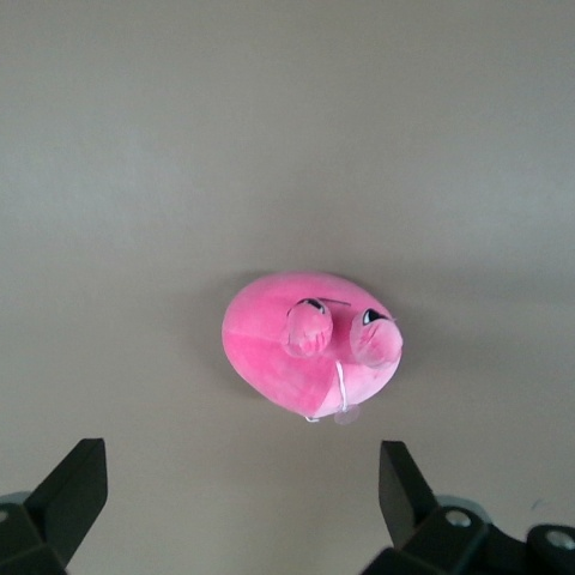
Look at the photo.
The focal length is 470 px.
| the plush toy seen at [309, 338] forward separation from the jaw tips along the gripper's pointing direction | 0.212 meters |
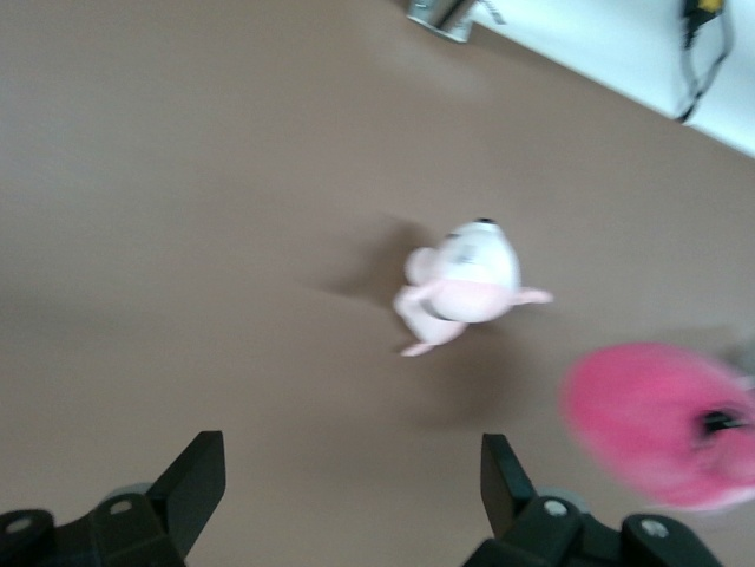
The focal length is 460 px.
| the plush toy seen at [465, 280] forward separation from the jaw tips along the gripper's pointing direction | 0.302 meters |
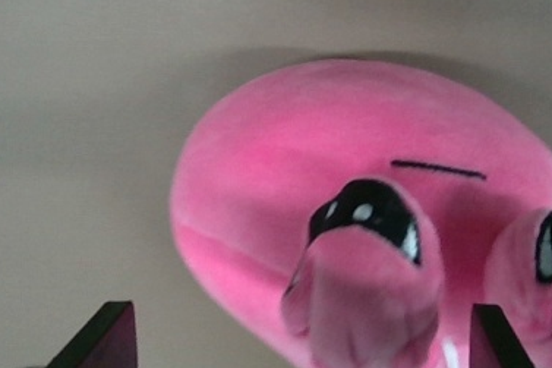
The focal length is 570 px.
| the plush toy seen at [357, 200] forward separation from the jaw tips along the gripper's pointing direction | 0.027 meters |
